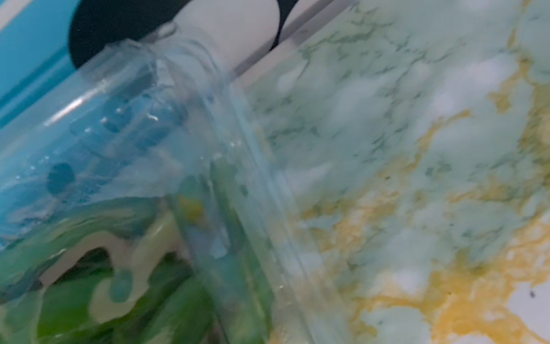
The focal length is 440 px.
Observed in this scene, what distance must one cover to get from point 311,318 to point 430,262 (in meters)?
0.042

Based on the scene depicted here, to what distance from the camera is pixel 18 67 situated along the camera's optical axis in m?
0.148

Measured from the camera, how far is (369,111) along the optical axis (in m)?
0.160

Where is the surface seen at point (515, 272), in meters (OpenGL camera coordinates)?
(0.071, -0.029, -0.138)

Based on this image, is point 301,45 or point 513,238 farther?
point 301,45

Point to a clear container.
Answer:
[121, 148]

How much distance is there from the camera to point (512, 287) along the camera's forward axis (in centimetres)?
13.7

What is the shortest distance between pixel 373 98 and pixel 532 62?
4.8cm

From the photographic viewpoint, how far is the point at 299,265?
152mm

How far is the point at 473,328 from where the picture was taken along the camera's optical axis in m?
0.136

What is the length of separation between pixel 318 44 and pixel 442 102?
48mm

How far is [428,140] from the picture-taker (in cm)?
15.3

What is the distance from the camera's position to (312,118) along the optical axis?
0.164m

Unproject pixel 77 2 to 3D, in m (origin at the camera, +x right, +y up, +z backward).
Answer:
(-0.066, 0.051, -0.143)

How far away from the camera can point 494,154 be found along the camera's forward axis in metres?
0.147

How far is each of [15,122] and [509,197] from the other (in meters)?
0.173
